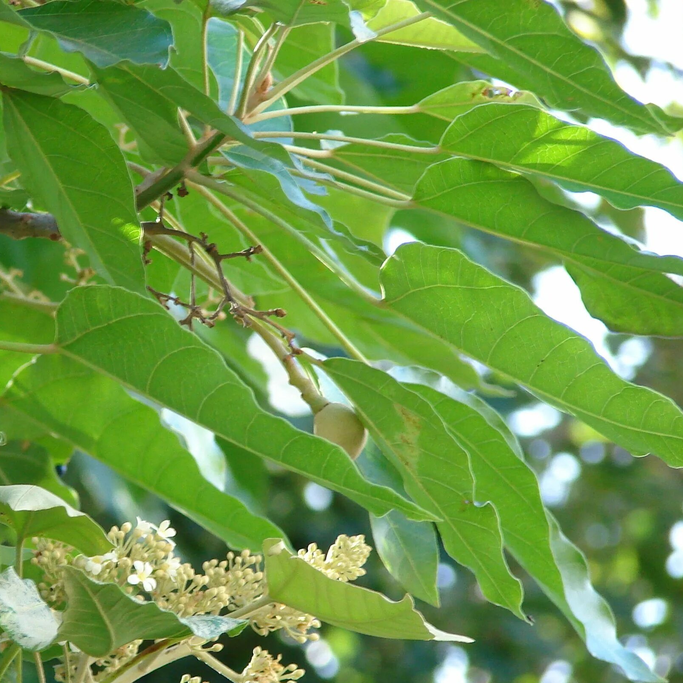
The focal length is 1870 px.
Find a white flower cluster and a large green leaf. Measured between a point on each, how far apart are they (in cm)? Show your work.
White flower cluster: at (263, 668), depth ≈ 72.4 cm
Large green leaf: at (201, 388), depth ≈ 71.7 cm
Gap in the image plane ≈ 11.1 cm
Depth gap = 72.4 − 71.7 = 0.7 cm
Distance = √(gap in the image plane² + depth gap²) = √(11.1² + 0.7²) = 11.1 cm
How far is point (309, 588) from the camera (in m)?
0.667
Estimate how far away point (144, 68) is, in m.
0.687
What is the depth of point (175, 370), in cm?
71.9
